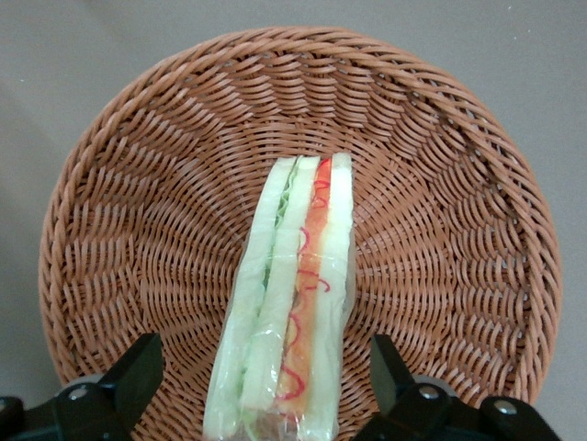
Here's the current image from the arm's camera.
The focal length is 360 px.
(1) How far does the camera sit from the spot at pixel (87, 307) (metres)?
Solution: About 0.229 meters
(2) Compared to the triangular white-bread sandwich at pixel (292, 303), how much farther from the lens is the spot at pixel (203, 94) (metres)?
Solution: About 0.062 meters
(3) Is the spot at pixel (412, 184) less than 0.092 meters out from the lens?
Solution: No
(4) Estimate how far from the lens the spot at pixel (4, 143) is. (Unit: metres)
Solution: About 0.267 meters
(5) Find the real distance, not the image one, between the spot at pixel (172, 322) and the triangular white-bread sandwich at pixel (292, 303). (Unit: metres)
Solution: About 0.137 meters
